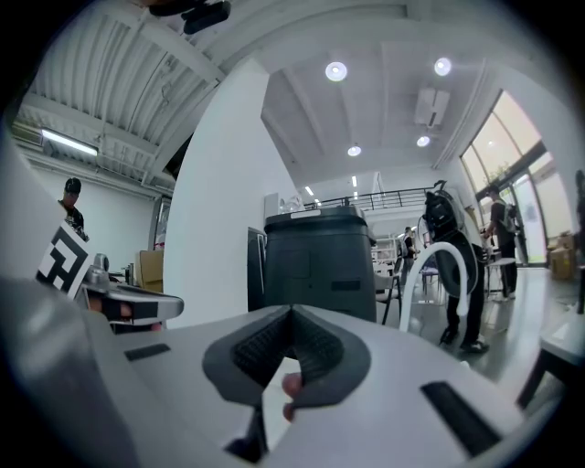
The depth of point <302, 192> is 6.5 metres.
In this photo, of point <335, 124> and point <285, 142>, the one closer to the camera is point <335, 124>.
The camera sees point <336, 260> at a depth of 0.6 metres.
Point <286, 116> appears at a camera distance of 3.7 metres.
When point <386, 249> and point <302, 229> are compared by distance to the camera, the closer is point <302, 229>.
